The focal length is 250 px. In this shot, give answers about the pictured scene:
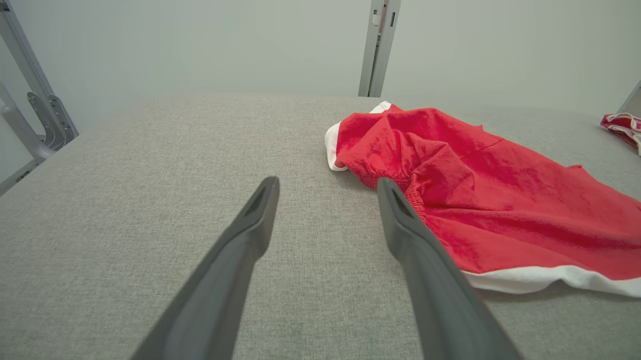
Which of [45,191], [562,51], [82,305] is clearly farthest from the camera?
[562,51]

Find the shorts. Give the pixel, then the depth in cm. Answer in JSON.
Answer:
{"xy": [500, 200], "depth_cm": 22.3}

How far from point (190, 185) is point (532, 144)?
1.514ft

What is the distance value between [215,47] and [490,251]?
2.614 feet

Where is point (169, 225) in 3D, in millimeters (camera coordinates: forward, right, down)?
(210, -130, 47)

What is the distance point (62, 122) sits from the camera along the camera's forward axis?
799 mm

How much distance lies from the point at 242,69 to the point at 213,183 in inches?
23.64

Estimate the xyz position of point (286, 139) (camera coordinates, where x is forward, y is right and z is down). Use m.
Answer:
(0.321, -0.043, -0.043)

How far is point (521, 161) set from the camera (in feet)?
0.82

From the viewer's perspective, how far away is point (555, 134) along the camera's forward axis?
1.300 feet

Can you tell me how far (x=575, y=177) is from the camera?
23.2 cm

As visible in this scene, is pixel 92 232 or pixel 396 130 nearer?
pixel 92 232

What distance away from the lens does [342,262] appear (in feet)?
0.64

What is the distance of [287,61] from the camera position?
73.3 centimetres

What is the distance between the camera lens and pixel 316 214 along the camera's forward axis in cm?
22.7

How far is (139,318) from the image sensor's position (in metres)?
0.16

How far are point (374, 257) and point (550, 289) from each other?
14.6 cm

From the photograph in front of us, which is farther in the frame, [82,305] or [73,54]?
[73,54]
